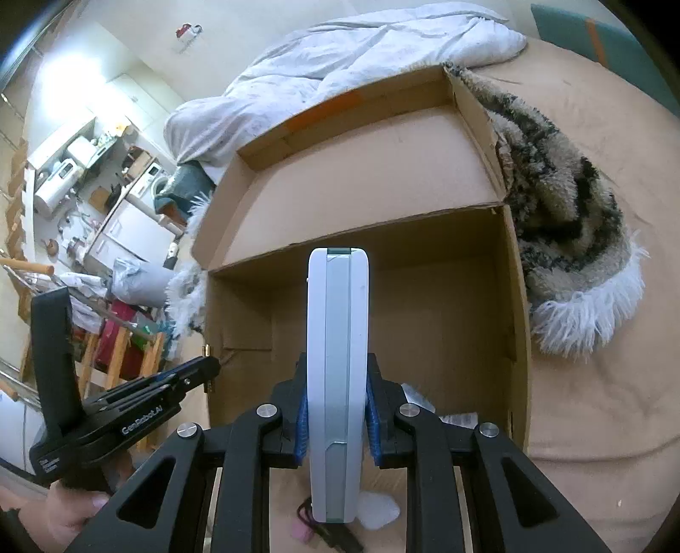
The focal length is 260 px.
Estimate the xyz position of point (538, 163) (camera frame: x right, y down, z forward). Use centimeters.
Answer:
(18.1, -11.9, 16.1)

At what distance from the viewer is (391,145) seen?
0.21m

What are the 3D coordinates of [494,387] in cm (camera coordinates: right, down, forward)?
(14.3, 8.4, 19.6)

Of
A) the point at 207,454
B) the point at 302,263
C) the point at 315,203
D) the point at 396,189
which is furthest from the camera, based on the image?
the point at 302,263

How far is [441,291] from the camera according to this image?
0.24 meters

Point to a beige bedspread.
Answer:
[595, 404]

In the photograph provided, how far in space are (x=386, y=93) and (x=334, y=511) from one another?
13.67 inches

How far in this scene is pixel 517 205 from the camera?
19.7 centimetres

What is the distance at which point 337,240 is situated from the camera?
0.19 m

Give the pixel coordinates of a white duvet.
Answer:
[340, 64]

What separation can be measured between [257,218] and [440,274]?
0.638ft

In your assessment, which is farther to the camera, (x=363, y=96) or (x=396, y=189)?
(x=363, y=96)

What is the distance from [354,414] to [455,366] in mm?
173

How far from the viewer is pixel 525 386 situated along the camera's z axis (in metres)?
0.12

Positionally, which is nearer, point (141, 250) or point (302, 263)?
point (302, 263)

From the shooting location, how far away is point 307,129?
0.28 metres

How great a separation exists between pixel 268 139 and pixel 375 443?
1.149 ft

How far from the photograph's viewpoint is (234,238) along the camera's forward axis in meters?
0.26

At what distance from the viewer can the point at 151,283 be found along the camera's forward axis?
159.2 cm
